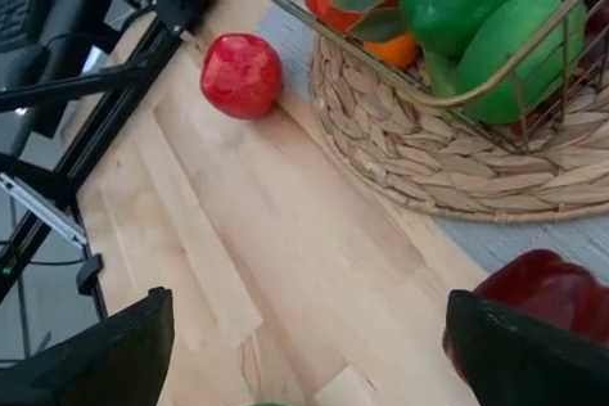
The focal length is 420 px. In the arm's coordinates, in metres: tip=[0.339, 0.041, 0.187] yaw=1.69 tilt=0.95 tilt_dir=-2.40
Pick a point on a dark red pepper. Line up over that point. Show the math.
Dark red pepper: at (545, 287)
Going straight down, the gripper lands at: (498, 355)
Offset right in the image ≈ 0.037 m
Offset up in the image ≈ 0.026 m
Image right, in the arm's axes = (cos(yaw), sin(yaw)) = (cos(1.69), sin(1.69)) = (-0.119, 0.993)
Image up, in the arm's axes = (-sin(yaw), cos(yaw)) = (-0.993, -0.119)
Move = offset right · image right + offset up · image up = 0.037 · (-0.119, 0.993) + 0.026 · (-0.993, -0.119) = (-0.030, 0.034) m
Goal = tip + move = (0.339, 0.041) + (-0.030, 0.034) = (0.309, 0.075) m
Length of the move = √((-0.030)² + 0.034²) = 0.045 m
Lined up before the move (within 0.02 m)? 0.045 ≥ 0.02, so no
